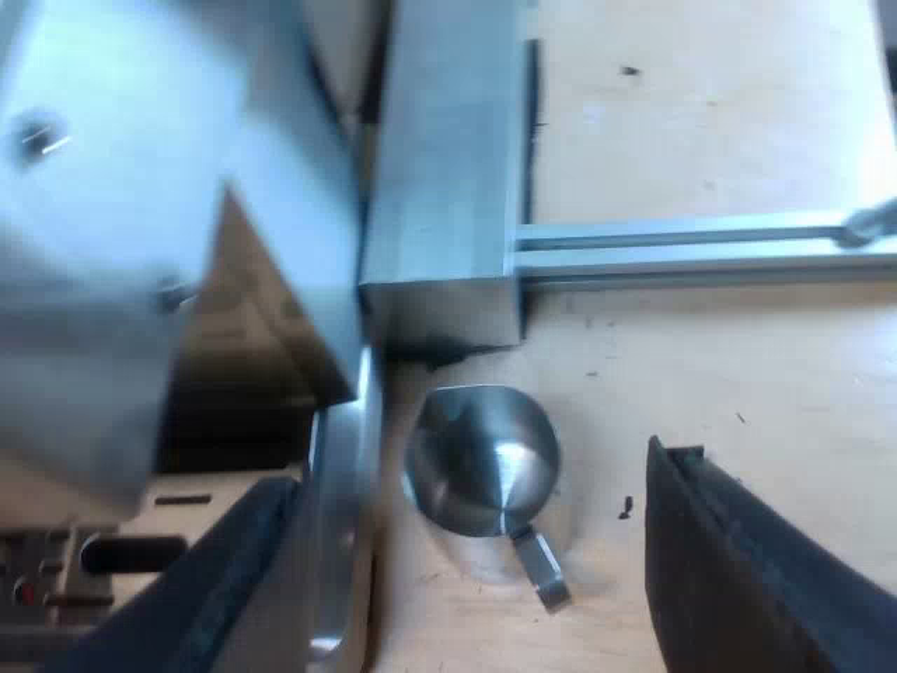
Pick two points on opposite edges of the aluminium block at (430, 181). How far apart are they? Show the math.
Physical span ≈ 8.3 cm
Edge pixels: (372, 180), (522, 184)
Apparent span = √((522 − 372)² + (184 − 180)²) = 150 px
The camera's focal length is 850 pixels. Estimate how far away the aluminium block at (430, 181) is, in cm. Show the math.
Distance = focal length × physical span ÷ apparent span = 850 × 8.3 ÷ 150 = 47.0 cm
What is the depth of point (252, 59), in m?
0.321
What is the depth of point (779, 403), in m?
0.462
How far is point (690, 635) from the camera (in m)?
0.108
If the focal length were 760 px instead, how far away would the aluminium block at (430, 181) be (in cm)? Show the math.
Distance = focal length × physical span ÷ apparent span = 760 × 8.3 ÷ 150 = 42.1 cm
